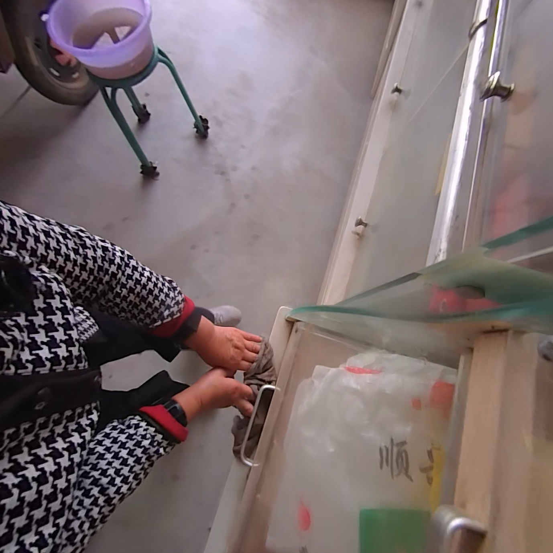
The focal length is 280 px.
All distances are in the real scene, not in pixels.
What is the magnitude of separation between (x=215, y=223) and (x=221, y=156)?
38.6 centimetres

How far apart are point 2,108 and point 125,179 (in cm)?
57.5

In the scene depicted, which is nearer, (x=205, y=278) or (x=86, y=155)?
(x=205, y=278)

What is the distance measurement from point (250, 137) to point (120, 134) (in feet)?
2.112

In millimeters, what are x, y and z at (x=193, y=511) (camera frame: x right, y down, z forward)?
(-305, 859, 1025)

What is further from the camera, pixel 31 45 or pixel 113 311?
pixel 31 45

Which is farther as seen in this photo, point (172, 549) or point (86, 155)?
point (86, 155)

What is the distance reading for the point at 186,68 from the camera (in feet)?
4.872

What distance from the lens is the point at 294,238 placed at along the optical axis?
1.287m

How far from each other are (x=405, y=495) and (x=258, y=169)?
1.353 metres

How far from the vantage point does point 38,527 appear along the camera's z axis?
0.203 meters

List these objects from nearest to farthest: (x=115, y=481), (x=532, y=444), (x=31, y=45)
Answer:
(x=532, y=444) < (x=115, y=481) < (x=31, y=45)

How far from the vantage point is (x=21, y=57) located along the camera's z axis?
114.8 cm

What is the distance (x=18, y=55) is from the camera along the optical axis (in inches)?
44.98

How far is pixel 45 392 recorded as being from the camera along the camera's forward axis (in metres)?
0.214

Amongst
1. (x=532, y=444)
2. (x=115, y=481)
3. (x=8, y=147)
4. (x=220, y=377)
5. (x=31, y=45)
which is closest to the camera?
(x=532, y=444)

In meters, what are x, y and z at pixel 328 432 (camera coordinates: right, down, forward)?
(0.070, 0.209, 0.375)

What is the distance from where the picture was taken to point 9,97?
4.123ft

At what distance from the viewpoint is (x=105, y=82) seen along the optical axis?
963mm

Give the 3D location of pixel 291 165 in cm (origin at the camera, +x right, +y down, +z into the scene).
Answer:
(7.6, -55.6, 140.9)

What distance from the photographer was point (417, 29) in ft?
2.638

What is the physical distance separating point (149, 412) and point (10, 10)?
1.527 meters

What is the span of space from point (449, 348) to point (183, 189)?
1.287 m
